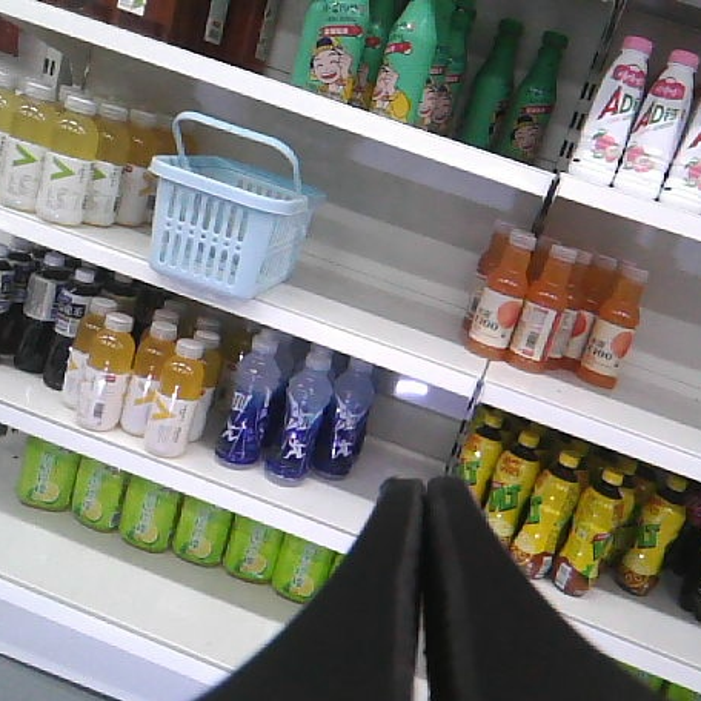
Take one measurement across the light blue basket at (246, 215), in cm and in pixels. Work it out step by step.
Physical size ≈ 22.9 cm
Edges: (158, 186), (304, 235)
Size in the image = sqrt((304 - 158)^2 + (235 - 186)^2) = 154 px
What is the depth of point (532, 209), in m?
1.32
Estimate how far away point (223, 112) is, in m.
1.38
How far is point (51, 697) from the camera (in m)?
1.19
